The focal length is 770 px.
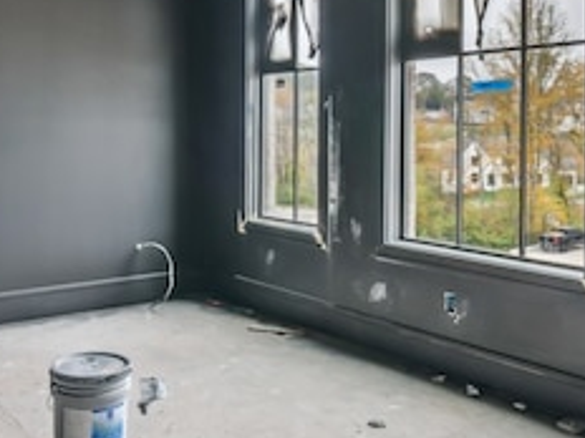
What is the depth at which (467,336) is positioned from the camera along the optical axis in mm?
3725

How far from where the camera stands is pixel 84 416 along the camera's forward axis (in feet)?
8.74

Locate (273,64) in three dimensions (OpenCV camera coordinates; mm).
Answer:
(-130, -1016, 4909)

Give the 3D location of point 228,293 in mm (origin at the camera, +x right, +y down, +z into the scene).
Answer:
(-454, 494, 5337)

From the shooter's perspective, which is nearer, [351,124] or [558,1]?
[558,1]

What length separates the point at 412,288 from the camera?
397 cm

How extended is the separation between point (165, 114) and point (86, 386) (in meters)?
2.94

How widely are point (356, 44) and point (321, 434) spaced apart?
2.09 m

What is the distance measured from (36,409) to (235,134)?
92.7 inches

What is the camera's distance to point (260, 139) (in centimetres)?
506

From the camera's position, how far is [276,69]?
489 centimetres

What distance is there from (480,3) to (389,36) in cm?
52

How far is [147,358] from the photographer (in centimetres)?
408

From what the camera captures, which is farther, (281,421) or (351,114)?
(351,114)

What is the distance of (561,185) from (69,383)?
2.17 metres

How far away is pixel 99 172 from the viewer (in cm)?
499

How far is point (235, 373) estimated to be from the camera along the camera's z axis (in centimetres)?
386

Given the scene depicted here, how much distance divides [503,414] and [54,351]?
2303 millimetres

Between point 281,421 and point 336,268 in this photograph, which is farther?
point 336,268

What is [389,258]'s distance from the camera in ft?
13.4

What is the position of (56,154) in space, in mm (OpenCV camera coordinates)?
(-1511, -417, 4795)
